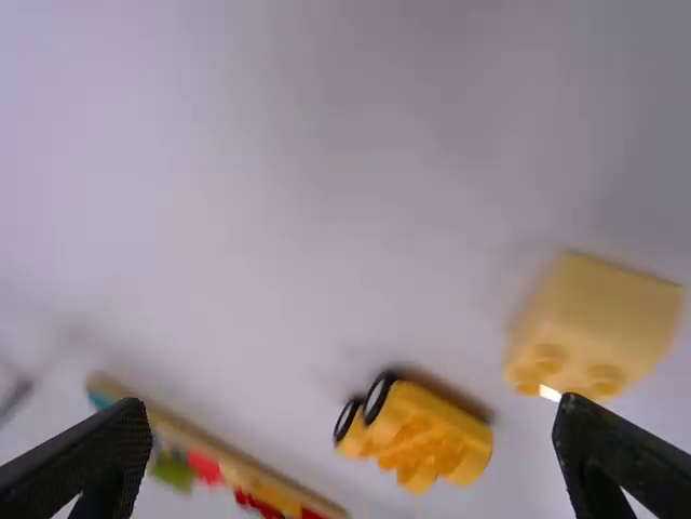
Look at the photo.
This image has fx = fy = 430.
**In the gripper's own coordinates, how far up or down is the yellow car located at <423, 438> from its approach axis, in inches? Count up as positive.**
-3.4

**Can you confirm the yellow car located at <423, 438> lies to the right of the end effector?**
yes

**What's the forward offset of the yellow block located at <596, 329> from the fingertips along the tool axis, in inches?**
1.0

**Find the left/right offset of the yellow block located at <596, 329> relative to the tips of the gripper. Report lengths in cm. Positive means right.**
6.7

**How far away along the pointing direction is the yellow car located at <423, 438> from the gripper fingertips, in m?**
0.071

